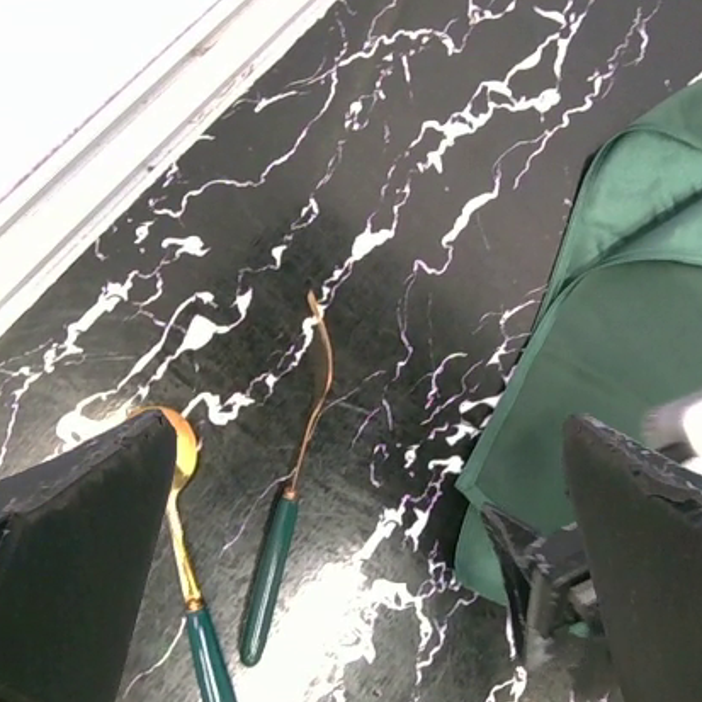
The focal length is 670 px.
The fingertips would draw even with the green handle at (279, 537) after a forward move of 0.062 m.
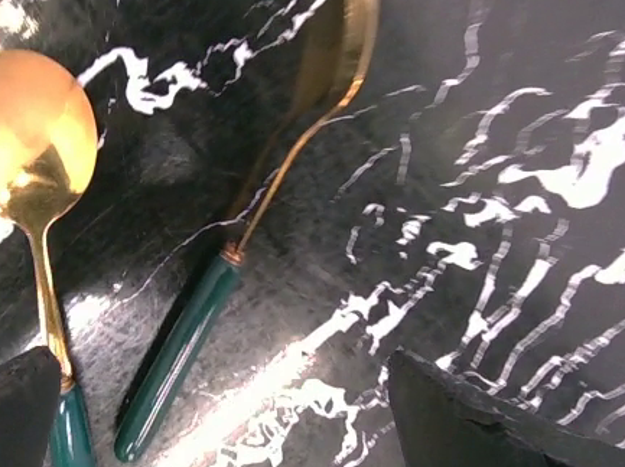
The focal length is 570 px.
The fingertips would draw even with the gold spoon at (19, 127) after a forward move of 0.055 m.
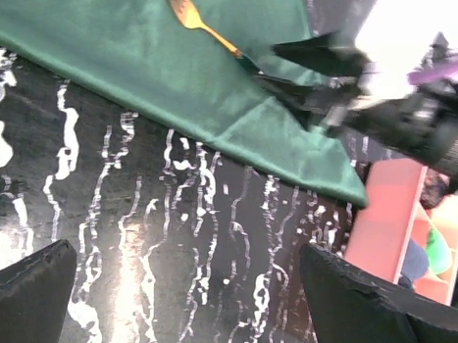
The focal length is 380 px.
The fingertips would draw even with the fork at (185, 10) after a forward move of 0.268 m.
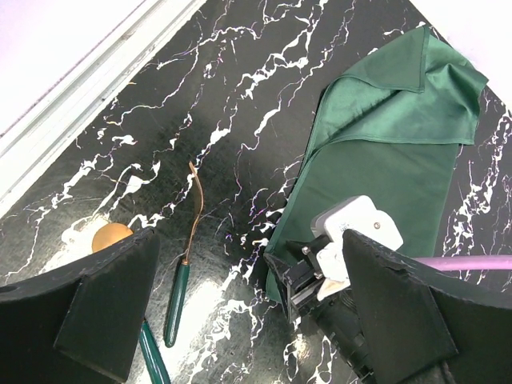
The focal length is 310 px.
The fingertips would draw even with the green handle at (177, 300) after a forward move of 0.043 m.
